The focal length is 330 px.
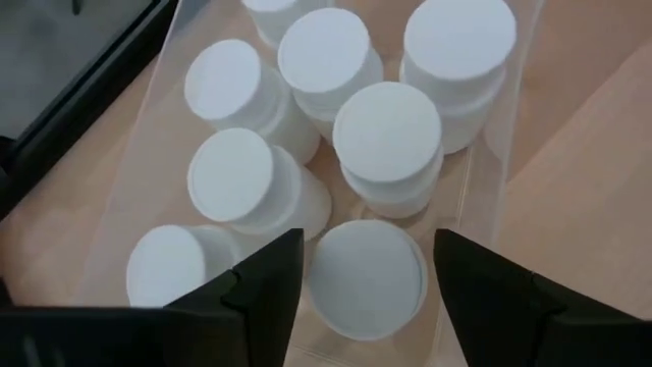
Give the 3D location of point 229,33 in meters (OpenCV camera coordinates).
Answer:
(-0.070, -0.108, 0.230)

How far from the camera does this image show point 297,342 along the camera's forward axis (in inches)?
6.84

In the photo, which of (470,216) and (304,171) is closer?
(304,171)

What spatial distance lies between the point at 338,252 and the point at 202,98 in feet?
0.272

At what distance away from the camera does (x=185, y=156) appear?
21.7 cm

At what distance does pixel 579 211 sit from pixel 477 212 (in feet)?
0.147

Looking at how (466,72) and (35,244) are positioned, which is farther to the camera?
(35,244)

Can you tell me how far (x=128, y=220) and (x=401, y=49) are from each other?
206mm

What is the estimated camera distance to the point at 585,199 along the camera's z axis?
154 mm

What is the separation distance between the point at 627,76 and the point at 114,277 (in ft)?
1.019

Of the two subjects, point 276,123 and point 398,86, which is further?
point 276,123

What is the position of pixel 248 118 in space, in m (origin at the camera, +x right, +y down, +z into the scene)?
(-0.033, -0.027, 0.132)

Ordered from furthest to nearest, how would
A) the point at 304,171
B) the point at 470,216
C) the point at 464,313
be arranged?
the point at 470,216 → the point at 304,171 → the point at 464,313

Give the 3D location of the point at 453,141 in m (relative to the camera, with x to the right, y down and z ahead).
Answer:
(0.059, -0.022, 0.157)

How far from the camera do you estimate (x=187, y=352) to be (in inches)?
1.62

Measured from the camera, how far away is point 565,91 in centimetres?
16.7

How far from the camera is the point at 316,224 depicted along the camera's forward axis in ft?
0.545

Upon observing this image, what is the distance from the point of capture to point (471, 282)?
8.0 centimetres

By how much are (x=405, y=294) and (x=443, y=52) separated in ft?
0.266

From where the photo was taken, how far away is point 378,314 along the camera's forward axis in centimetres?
9.8

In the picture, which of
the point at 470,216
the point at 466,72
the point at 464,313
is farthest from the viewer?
the point at 470,216

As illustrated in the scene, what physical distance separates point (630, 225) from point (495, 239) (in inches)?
2.24

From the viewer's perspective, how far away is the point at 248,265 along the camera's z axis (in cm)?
7.7
